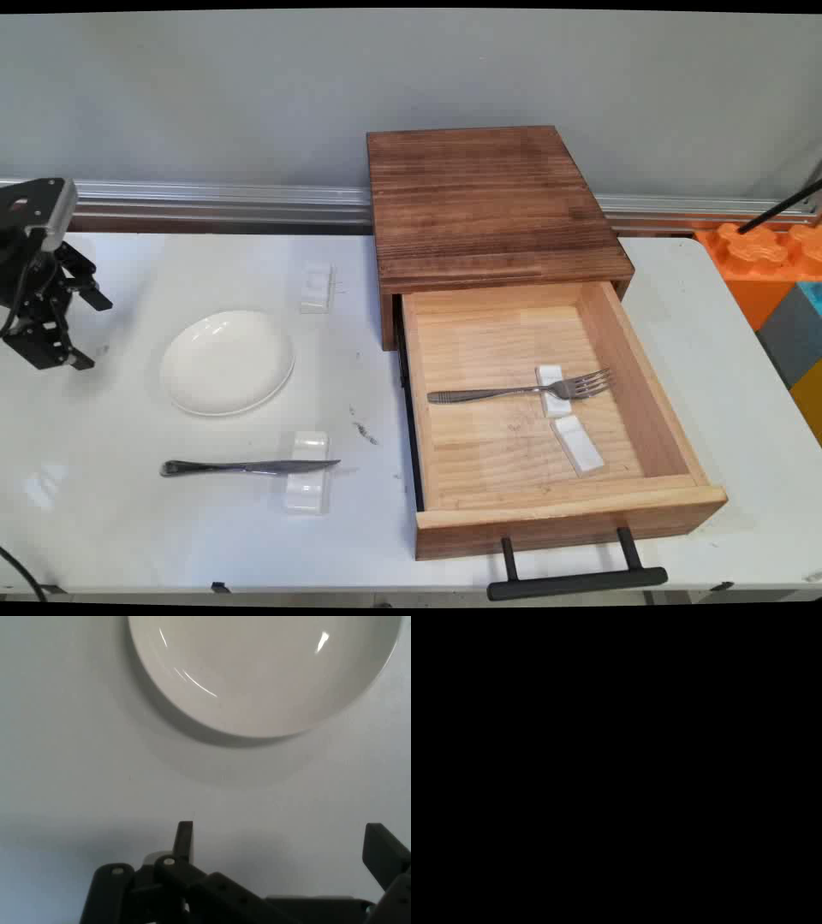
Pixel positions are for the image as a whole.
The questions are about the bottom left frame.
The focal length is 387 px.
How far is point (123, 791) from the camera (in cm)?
30.0
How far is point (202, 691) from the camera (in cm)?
28.2
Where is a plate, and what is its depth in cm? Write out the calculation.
Pixel: (263, 673)
Opposite edges: (137, 681), (372, 681)
Size in the image = 372 - 137 = 235 px
Actual size: about 16.8 cm
Distance = focal length * actual size / size in the image = 387 * 16.8 / 235 = 27.7 cm
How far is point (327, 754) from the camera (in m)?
0.289
